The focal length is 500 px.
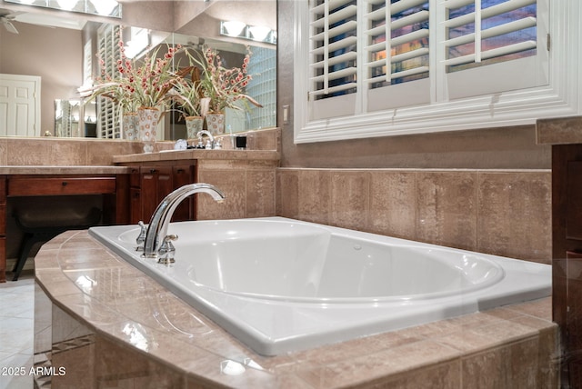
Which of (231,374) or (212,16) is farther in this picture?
(212,16)

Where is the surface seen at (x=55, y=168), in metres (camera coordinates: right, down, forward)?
(-1.66, -0.18, 3.52)

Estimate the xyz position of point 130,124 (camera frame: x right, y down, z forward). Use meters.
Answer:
(-1.34, -0.59, 4.16)

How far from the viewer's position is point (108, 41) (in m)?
4.21

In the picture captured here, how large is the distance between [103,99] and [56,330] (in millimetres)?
3455

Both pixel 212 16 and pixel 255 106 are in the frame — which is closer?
pixel 255 106

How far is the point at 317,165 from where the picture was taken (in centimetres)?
256

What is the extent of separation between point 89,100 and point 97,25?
63cm

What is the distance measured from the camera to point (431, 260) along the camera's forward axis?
1630 mm

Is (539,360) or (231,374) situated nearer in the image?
(231,374)

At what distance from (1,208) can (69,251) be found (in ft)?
6.77

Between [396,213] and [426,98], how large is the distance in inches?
18.2

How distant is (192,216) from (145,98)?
5.79ft

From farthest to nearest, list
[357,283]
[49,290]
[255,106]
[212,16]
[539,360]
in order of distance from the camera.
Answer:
[212,16]
[255,106]
[357,283]
[49,290]
[539,360]

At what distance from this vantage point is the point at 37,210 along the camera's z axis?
411 centimetres

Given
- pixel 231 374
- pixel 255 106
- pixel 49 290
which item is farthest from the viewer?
pixel 255 106

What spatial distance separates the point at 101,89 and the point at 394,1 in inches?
117

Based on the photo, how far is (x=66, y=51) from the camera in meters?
4.14

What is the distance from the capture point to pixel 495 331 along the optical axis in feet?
2.98

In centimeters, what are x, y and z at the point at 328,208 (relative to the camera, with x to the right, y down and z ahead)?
(18, 7, 243)

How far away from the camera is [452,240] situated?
1.78 metres

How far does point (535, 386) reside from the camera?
912 millimetres

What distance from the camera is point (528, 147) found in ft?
5.08
